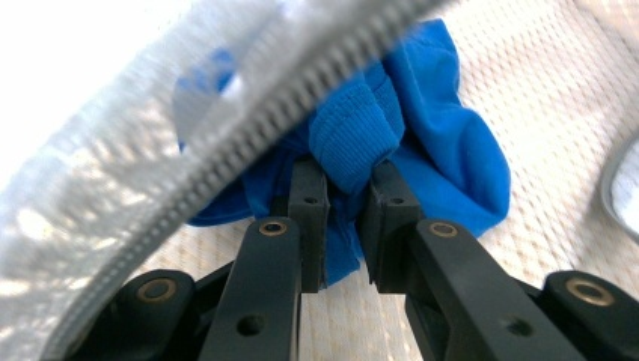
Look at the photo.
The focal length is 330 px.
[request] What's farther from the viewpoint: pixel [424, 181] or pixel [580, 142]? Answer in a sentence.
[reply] That's pixel [580, 142].
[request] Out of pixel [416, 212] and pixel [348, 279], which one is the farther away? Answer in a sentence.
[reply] Pixel [348, 279] is the farther one.
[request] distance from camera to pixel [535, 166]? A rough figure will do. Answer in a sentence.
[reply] I'd estimate 6 in.
